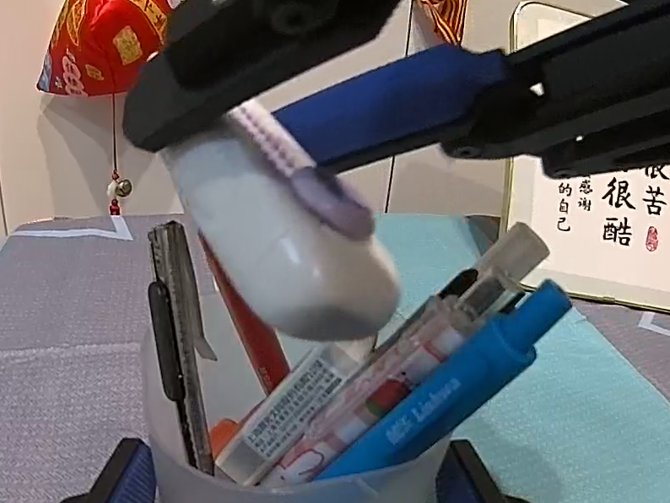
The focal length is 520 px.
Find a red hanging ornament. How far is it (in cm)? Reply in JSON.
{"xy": [110, 28], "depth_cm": 37.2}
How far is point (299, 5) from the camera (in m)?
0.053
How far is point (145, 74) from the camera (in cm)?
8.2
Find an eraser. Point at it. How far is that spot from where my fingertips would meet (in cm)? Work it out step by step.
Where the fingertips would meet: pixel (300, 451), depth ≈ 13.1 cm
Eraser: pixel (291, 256), depth ≈ 6.8 cm
Ahead = object depth - fingertip depth = 6.8 - 13.1 = -6.3 cm
Right of the fingertips ≈ -0.1 cm
Down from the fingertips ≈ -4.3 cm
Total distance = √(ahead² + right² + down²) = √((-6.3)² + (-0.1)² + (-4.3)²) = 7.6 cm
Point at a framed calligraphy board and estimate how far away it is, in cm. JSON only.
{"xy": [607, 213], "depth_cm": 34.8}
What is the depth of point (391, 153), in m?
0.093
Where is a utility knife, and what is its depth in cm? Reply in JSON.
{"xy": [177, 340], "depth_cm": 10.5}
